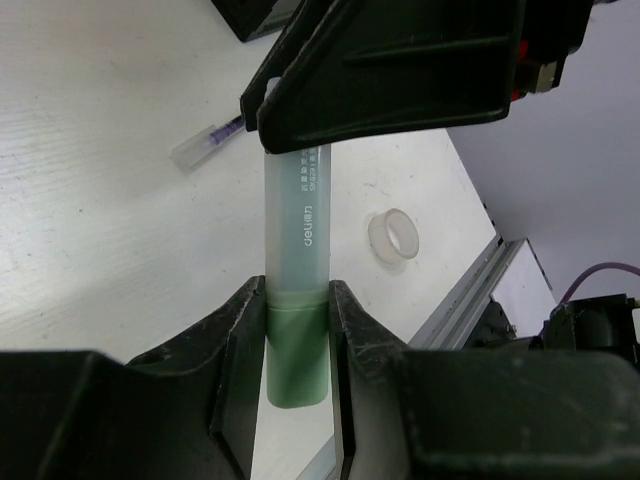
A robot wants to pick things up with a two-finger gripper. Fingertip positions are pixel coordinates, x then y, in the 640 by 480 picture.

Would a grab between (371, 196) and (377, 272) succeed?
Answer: No

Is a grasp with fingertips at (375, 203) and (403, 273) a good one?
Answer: Yes

